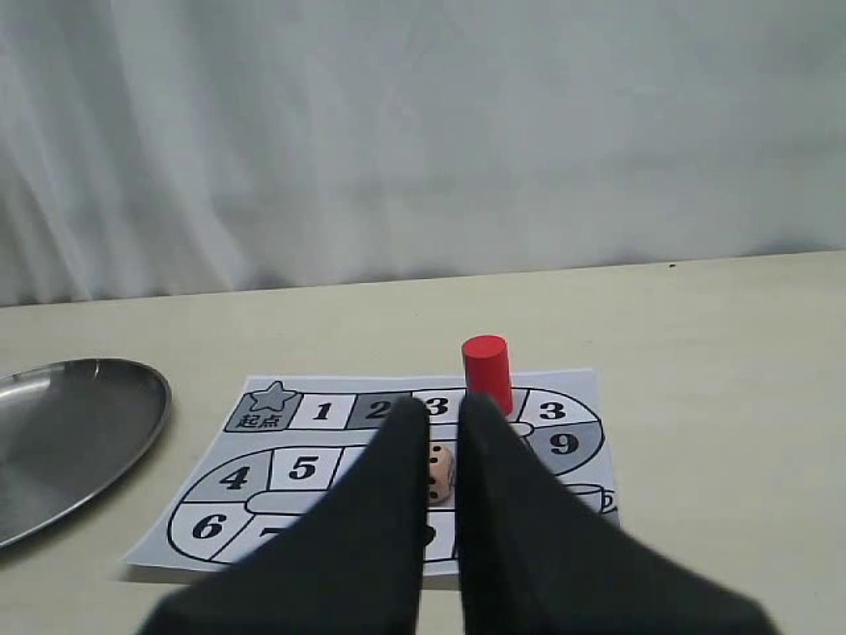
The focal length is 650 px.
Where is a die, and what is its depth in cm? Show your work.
Position in the image: (442, 462)
Edges: (441, 445), (441, 502)
Size in the image = 502 − 445 = 57 px
Real size ≈ 3.5 cm
Distance from the camera = focal length × real size ÷ size in the image = 650 × 3.5 ÷ 57 = 39.9 cm
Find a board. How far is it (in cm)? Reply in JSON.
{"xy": [288, 439], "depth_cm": 49.5}
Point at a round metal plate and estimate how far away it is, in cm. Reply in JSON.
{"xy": [81, 420], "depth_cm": 55.7}
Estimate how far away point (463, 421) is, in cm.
10.5
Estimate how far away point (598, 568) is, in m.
0.063
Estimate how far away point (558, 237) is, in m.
0.705
